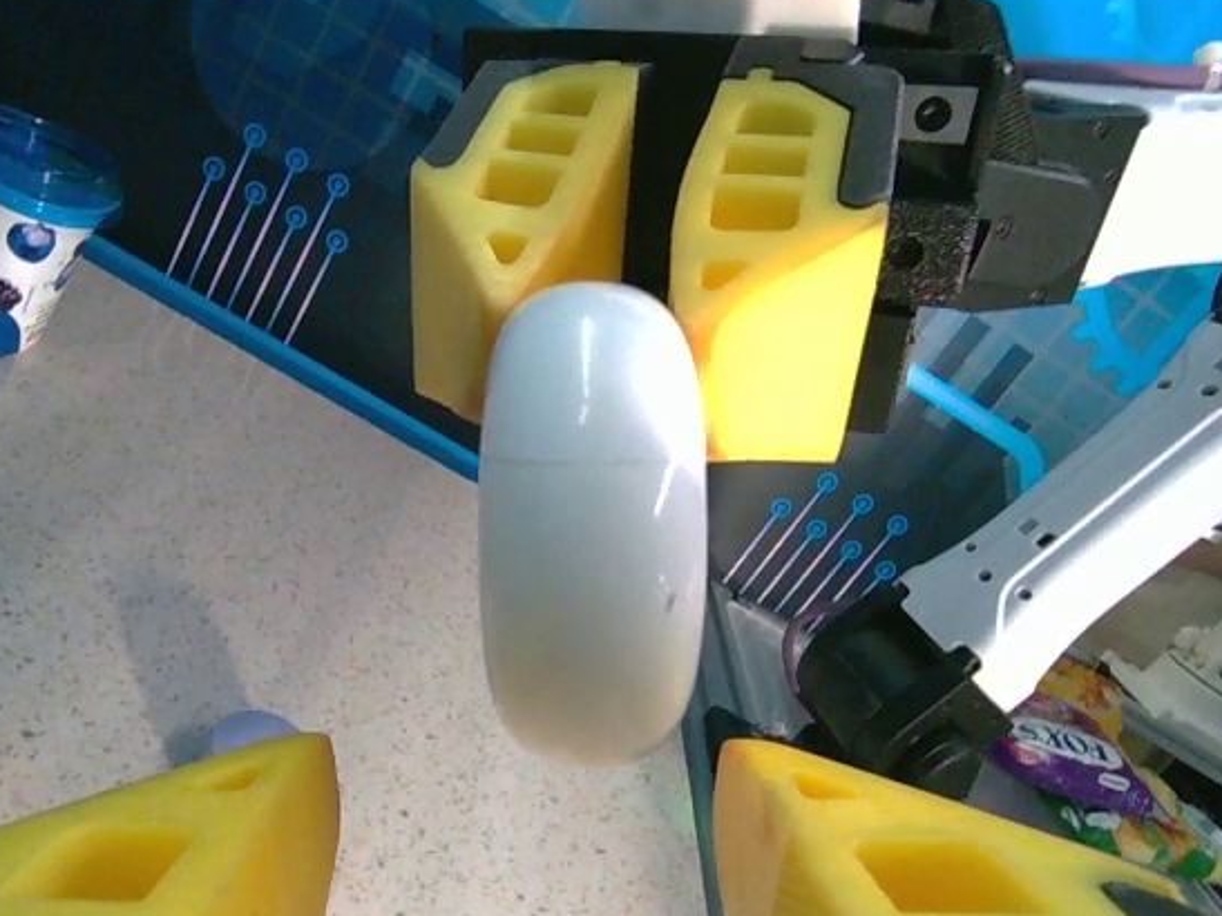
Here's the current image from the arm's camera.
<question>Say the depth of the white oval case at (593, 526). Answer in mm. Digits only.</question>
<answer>78</answer>
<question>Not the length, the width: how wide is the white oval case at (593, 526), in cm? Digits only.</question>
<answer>2.1</answer>
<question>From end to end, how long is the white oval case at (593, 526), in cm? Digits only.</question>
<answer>4.7</answer>
